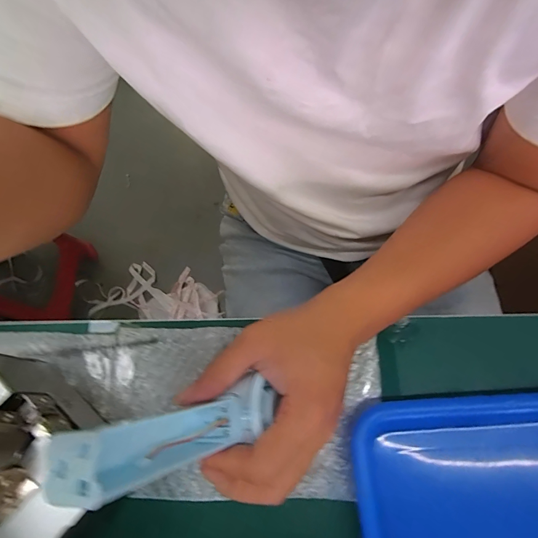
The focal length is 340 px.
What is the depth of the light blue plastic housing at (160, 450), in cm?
17.8
